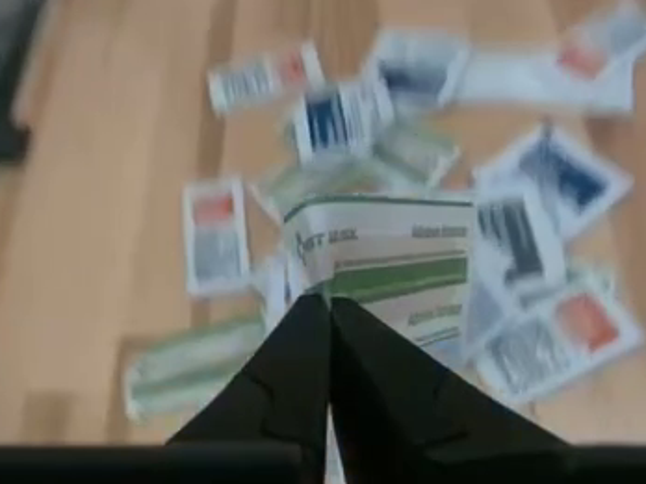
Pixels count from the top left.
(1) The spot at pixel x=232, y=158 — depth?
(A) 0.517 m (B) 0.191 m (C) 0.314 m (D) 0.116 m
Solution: C
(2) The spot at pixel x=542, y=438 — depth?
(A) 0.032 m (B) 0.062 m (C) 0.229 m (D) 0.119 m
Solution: B
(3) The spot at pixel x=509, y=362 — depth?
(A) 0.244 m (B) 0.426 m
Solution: A
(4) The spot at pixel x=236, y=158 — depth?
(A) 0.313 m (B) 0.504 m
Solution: A
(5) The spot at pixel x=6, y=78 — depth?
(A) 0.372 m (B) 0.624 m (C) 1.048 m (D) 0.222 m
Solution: A
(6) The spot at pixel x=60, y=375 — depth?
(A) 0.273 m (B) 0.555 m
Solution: A
